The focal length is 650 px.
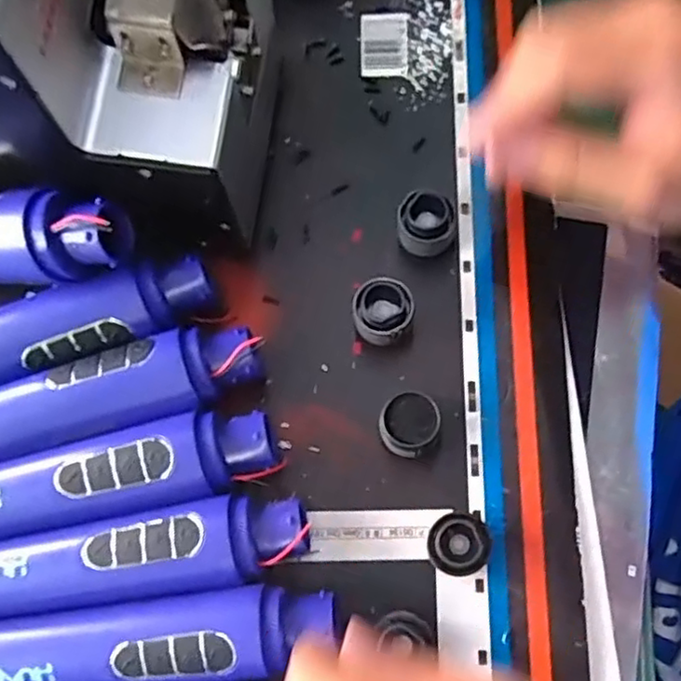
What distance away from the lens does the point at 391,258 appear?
35.6cm

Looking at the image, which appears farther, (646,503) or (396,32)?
(396,32)

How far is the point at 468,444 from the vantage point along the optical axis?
319 mm

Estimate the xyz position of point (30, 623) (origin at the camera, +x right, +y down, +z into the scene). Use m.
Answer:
(-0.133, 0.125, 0.281)

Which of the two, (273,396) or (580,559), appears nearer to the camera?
(580,559)

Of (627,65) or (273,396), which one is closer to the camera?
(627,65)

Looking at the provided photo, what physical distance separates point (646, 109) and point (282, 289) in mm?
188

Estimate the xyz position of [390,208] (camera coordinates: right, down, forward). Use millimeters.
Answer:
(29, -67, 365)

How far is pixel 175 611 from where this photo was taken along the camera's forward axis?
0.277 metres

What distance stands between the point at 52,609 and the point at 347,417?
0.516ft

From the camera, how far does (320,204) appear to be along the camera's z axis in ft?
1.202

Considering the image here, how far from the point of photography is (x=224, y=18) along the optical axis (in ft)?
1.019

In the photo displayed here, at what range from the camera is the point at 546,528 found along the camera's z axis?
30.3cm

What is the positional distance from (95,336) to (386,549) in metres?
0.168

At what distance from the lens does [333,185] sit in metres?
0.369

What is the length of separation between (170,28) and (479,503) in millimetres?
241

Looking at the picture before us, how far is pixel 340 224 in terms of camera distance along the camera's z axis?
1.189 feet

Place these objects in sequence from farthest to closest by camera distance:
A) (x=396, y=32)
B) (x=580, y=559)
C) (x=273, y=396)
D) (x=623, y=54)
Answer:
(x=396, y=32) → (x=273, y=396) → (x=580, y=559) → (x=623, y=54)

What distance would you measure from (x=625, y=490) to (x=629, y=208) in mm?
133

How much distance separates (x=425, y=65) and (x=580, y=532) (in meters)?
0.268

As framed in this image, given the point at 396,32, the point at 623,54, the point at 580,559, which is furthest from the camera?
the point at 396,32

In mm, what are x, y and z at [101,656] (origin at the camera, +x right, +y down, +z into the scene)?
(-101, 136, 271)

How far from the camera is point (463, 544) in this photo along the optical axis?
28.4cm
